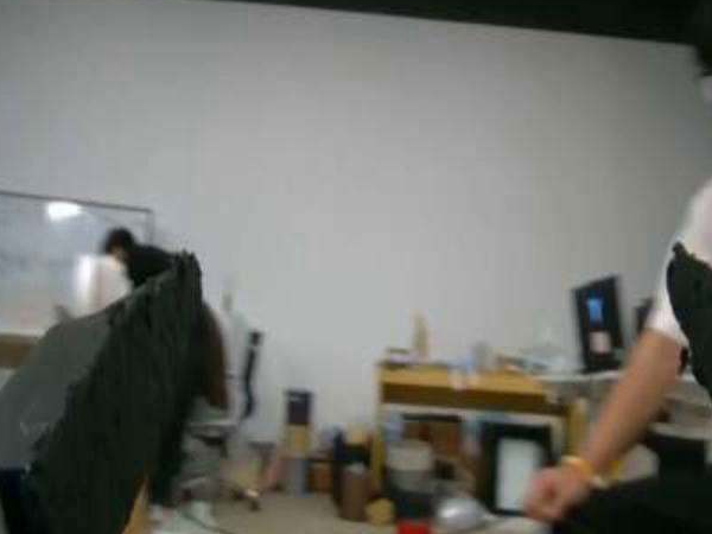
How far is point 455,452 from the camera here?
4297 mm

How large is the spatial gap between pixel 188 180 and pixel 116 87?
83.4cm

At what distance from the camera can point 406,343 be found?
446.3 cm

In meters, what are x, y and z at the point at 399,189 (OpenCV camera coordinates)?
(0.358, -0.469, 4.644)

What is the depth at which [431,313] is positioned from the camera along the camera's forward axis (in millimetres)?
4497

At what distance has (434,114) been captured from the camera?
4.73 metres

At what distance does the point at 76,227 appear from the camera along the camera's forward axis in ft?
15.38

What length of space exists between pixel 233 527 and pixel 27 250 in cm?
267.0

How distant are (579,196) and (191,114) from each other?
320.1cm

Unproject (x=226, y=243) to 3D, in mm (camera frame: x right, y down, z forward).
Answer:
(-1015, -136, 4632)

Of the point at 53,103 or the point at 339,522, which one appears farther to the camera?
the point at 53,103

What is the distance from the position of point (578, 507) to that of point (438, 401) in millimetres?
3088

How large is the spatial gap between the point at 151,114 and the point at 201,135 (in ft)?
1.40

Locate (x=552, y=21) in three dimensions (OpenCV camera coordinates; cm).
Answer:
(172.2, -160.6, 495.4)

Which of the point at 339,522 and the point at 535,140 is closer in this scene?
the point at 339,522

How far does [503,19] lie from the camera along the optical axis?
16.234ft

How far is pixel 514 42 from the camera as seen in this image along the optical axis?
4.82 metres

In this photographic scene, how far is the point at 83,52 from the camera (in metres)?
4.84

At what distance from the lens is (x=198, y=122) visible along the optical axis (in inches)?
187.05

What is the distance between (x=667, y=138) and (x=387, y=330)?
266.9 cm
